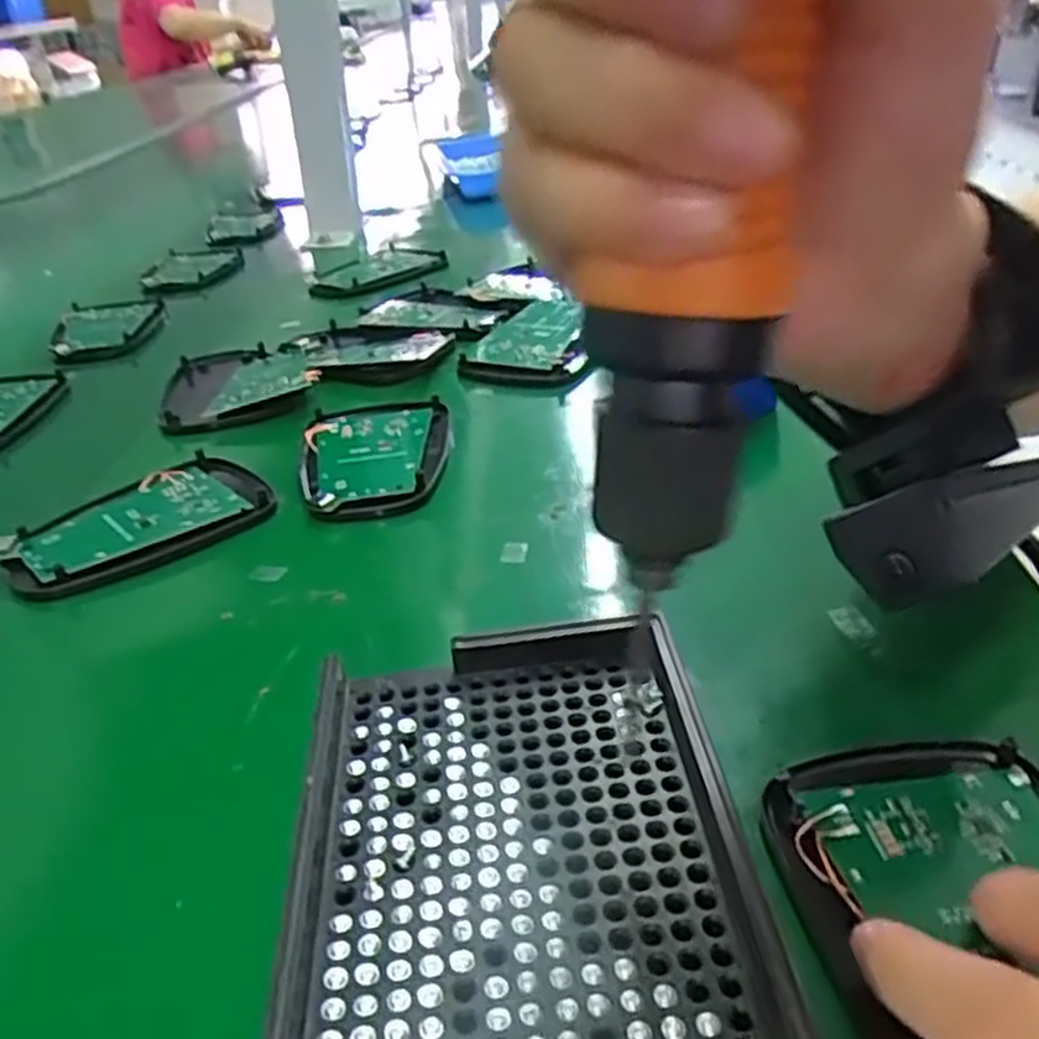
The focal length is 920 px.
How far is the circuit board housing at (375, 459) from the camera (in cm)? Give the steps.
Opposite edges: (301, 456), (448, 456)
True size ≈ 6.3 cm
Size in pixels = 448 - 301 = 147 px
Depth = focal length * true size / size in pixels = 920 * 6.3 / 147 = 39.4 cm
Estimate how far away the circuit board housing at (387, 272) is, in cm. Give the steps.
Opposite edges: (309, 294), (444, 250)
True size ≈ 9.7 cm
Size in pixels = sqrt((444 - 309)^2 + (294 - 250)^2) = 142 px
Depth = focal length * true size / size in pixels = 920 * 9.7 / 142 = 62.8 cm
